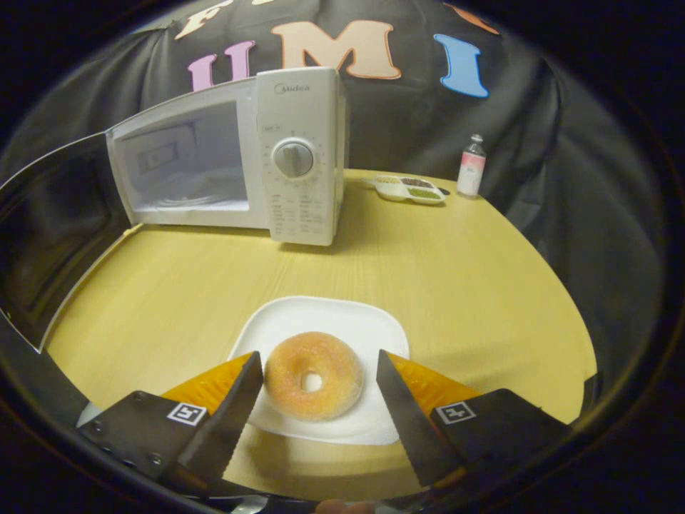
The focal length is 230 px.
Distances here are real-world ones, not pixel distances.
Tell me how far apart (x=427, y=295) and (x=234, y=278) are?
0.224m

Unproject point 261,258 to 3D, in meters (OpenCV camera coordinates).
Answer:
(-0.104, 0.001, 0.283)

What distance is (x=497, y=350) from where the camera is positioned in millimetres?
178

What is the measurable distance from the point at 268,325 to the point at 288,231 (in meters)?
0.133

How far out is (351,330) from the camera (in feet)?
0.655

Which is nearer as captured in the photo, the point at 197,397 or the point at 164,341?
the point at 197,397

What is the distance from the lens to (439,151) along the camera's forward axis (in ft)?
1.892

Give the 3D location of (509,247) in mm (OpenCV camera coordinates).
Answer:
(306, -22, 341)

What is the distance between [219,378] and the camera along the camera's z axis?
0.319 ft

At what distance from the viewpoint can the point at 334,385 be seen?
13.3 centimetres

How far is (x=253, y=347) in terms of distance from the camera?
17.5cm

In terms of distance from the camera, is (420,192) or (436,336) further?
(420,192)

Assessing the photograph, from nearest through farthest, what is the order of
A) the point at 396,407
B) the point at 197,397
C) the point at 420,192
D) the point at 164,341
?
the point at 197,397 → the point at 396,407 → the point at 164,341 → the point at 420,192

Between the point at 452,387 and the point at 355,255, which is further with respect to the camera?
the point at 355,255

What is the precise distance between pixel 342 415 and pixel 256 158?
0.997 ft

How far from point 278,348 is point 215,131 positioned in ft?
0.990

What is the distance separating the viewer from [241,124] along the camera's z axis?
20.8 cm

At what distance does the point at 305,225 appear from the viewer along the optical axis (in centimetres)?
26.6

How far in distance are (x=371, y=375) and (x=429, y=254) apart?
0.207 m

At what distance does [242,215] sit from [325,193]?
13.7 centimetres

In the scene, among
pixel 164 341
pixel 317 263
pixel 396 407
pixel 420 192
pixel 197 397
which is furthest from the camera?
pixel 420 192

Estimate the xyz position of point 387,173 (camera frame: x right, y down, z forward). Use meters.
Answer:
(0.137, -0.282, 0.637)

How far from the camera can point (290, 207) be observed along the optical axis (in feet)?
0.817
